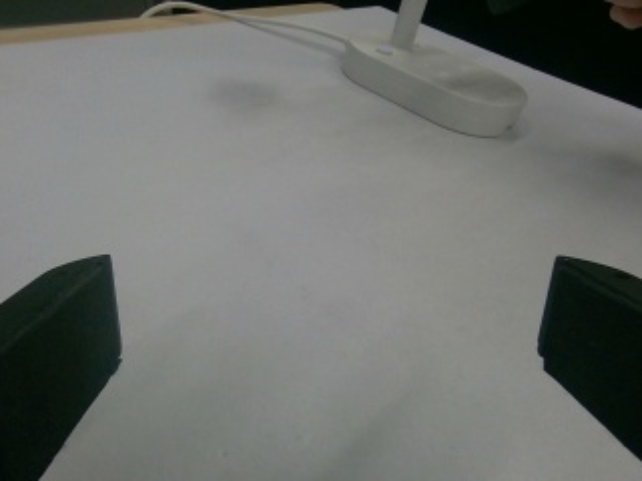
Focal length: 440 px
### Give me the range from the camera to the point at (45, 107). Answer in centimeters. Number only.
29

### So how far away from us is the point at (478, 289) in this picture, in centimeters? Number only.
24

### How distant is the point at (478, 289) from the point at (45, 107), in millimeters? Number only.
302

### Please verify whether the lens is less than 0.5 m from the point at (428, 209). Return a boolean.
true

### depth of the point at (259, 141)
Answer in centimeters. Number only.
31

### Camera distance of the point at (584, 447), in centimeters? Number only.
18

